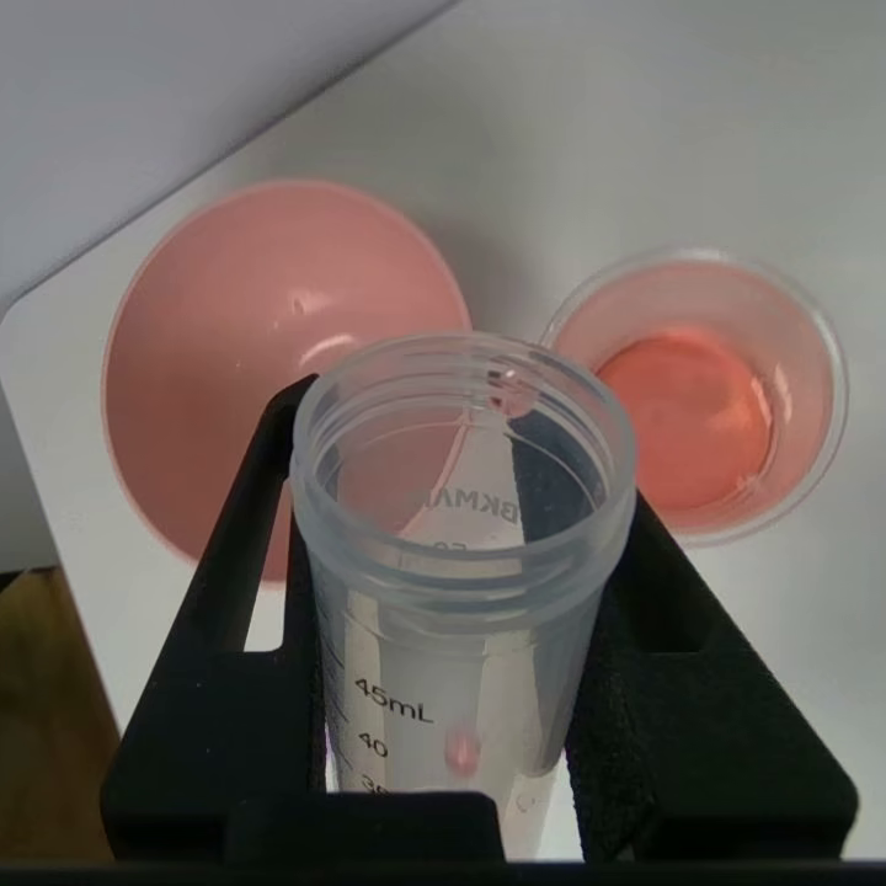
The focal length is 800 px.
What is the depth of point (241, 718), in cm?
7.1
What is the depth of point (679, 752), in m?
0.07
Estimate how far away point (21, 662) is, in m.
1.28
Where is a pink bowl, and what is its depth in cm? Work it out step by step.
Pixel: (295, 275)
Endpoints: (113, 456), (398, 213)
Size in pixels = √((398 − 113)² + (456 − 213)²) = 375 px
True size ≈ 14.3 cm
Distance = focal length × true size ÷ size in pixels = 800 × 14.3 ÷ 375 = 30.5 cm
